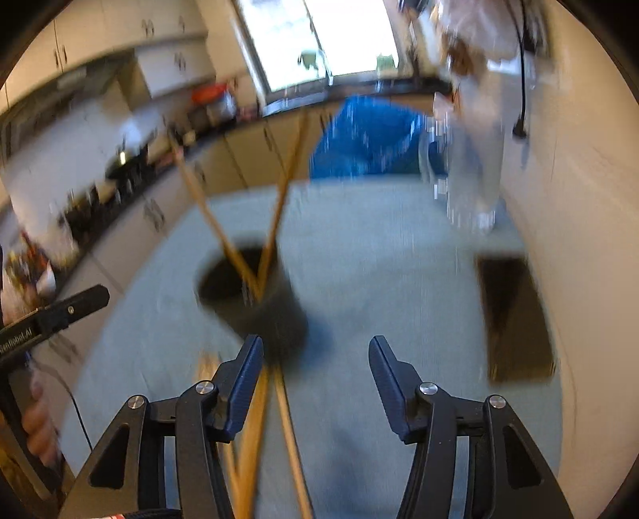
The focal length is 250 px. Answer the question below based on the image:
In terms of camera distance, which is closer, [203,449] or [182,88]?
[203,449]

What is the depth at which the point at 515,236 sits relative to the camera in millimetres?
261

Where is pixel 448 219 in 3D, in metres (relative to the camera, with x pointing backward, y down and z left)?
(-0.318, -0.083, -0.197)

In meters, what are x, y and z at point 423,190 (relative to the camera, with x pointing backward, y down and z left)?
(-0.382, -0.150, -0.190)

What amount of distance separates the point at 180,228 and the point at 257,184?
1.25 meters

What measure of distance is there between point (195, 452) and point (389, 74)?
195.2 cm

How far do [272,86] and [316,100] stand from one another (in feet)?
2.67

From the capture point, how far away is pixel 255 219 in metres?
0.44

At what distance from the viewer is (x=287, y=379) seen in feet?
0.74

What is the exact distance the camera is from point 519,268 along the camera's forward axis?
0.720ft

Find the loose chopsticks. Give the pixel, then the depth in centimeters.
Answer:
(256, 419), 19.6 centimeters

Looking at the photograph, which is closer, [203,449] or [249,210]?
[203,449]

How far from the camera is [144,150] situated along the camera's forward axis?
1005mm

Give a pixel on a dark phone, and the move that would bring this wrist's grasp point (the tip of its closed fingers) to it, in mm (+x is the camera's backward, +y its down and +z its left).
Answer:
(515, 315), offset (-59, 5, -205)

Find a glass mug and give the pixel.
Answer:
(467, 180)

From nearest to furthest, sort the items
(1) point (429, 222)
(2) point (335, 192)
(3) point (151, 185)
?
1. (1) point (429, 222)
2. (2) point (335, 192)
3. (3) point (151, 185)

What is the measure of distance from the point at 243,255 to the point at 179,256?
0.29m

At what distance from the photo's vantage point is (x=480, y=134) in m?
0.20

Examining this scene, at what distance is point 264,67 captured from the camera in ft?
4.73

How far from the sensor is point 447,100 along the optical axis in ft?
2.83
